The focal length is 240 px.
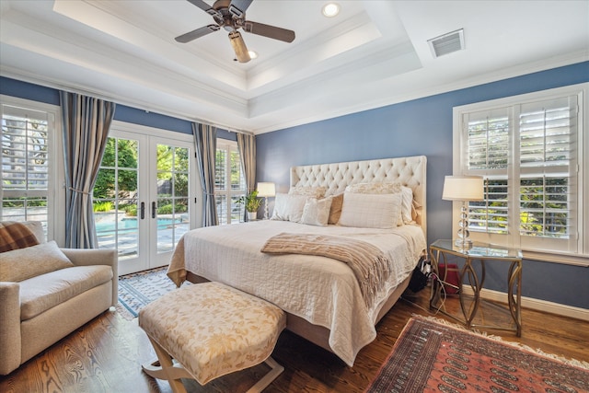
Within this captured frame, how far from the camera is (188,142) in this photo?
418 cm

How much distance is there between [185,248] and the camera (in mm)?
2658

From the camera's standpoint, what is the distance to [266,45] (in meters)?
2.94

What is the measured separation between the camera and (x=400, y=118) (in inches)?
131

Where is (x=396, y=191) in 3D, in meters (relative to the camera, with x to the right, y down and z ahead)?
(1.27, -0.06, 3.00)

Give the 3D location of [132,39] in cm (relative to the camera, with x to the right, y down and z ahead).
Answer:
(-168, -163, 250)

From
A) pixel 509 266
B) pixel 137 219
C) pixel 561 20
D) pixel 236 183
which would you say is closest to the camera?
pixel 561 20

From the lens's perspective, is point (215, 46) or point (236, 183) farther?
point (236, 183)

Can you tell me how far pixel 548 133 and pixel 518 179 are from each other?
1.66 ft

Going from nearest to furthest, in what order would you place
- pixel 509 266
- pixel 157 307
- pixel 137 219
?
pixel 157 307
pixel 509 266
pixel 137 219

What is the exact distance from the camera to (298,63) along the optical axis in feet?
9.99

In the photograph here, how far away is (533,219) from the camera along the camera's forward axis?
8.23 feet

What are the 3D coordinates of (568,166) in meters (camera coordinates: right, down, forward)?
(2.67, -0.30, 2.35)

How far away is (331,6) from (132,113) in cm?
304

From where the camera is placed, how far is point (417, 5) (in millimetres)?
1782

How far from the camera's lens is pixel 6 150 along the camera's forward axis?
2.57m

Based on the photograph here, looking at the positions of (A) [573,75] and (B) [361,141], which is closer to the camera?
(A) [573,75]

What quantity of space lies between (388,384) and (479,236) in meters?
2.13

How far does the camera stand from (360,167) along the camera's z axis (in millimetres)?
3598

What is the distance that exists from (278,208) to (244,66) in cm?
213

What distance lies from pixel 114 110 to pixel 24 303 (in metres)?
2.54

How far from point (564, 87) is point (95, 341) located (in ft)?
15.8

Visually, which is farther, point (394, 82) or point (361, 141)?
point (361, 141)
